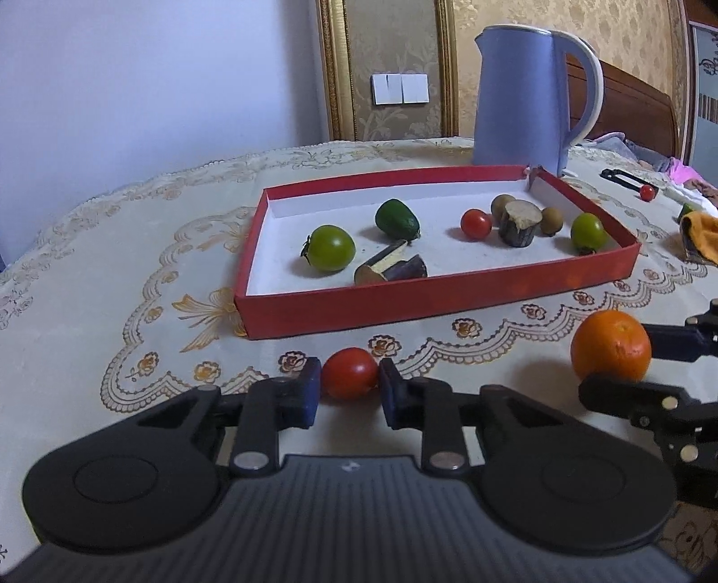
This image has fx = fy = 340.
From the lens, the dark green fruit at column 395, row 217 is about 26.7 centimeters away.
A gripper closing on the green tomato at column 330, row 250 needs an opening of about 3.5 centimeters.
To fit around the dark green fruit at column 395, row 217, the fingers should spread 4.0 centimeters.
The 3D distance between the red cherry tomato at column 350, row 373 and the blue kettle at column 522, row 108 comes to 42.5 centimeters.
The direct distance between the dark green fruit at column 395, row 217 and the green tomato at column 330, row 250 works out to 6.6 centimeters.
